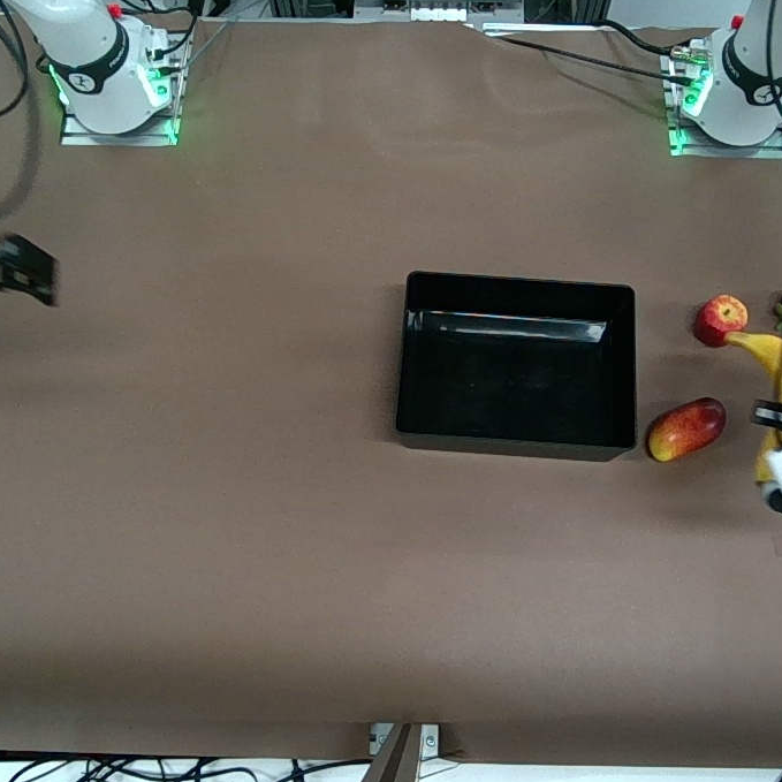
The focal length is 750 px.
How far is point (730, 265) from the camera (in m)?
1.184
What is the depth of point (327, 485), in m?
1.072
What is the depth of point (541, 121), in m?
1.263
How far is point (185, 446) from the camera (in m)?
1.089
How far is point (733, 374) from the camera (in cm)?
112.6
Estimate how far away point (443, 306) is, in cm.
115.5
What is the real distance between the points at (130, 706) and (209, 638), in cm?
12.6
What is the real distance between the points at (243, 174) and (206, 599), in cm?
68.1
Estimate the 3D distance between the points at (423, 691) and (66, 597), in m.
0.499
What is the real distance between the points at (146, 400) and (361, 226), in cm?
42.9
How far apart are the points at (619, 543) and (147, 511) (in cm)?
66.2
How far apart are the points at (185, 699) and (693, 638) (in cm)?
67.7
